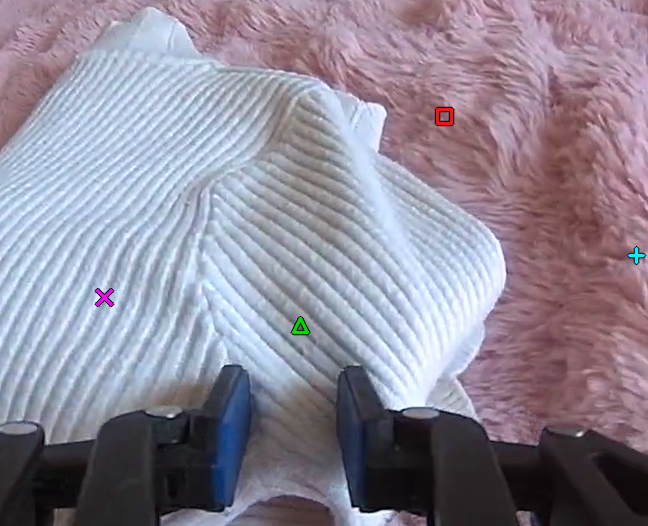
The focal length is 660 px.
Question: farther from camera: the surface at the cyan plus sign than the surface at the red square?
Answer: No

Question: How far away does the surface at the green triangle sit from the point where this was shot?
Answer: 6 in

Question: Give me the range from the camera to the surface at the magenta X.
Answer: 7 in

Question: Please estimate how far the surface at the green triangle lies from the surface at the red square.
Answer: 6 in

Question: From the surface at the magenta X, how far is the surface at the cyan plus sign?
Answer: 6 in

